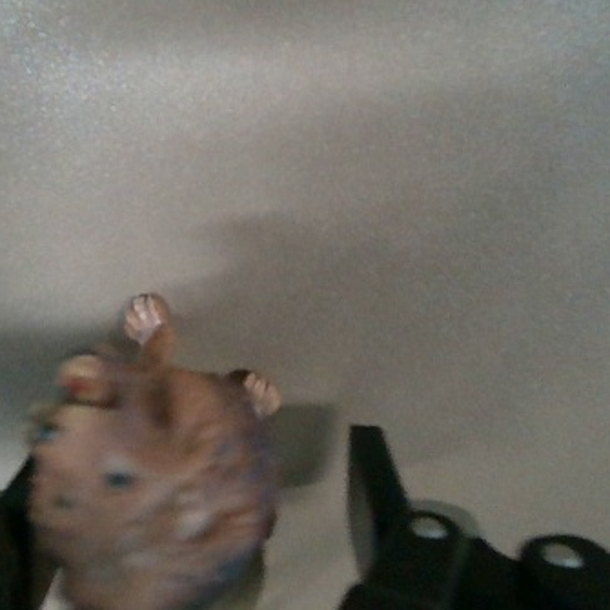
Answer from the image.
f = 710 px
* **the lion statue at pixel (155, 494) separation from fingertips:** 0.086m
